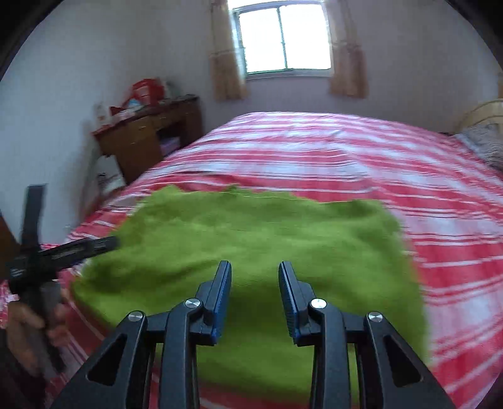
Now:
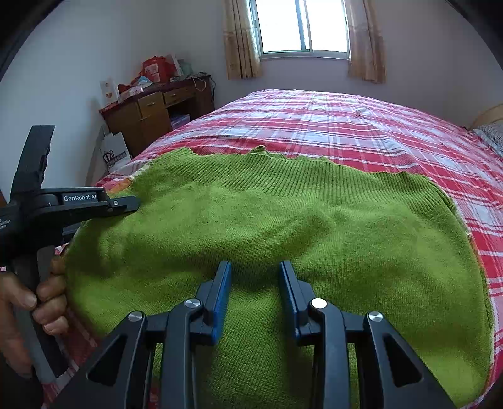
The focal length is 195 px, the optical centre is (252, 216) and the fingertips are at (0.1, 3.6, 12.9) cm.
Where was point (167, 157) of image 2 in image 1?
[155, 195]
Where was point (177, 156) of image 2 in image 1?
[164, 194]
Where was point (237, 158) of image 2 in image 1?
[213, 197]
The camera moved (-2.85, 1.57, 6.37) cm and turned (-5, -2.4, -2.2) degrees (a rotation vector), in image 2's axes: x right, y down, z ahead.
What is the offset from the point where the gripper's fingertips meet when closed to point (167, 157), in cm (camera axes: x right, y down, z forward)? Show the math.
Match in image 1: (155, 195)
Lens distortion: too large to triangulate
Estimated depth ≈ 25.3 cm
Right of the camera ≈ -12.4 cm
Down from the camera ≈ -8.6 cm
Offset = (right, down, depth) - fingertips = (-12.4, -8.6, 25.3) - (0.1, 3.6, 12.9) = (-12.5, -12.2, 12.4) cm
Between the fingers? no
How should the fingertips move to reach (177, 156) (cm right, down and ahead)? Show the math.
Match in image 1: (164, 194)
Lens distortion: too large to triangulate
Estimated depth ≈ 25.8 cm
Right of the camera ≈ -10.9 cm
Down from the camera ≈ -8.8 cm
Offset = (right, down, depth) - fingertips = (-10.9, -8.8, 25.8) - (0.1, 3.6, 12.9) = (-11.0, -12.4, 12.9) cm
Between the fingers? no
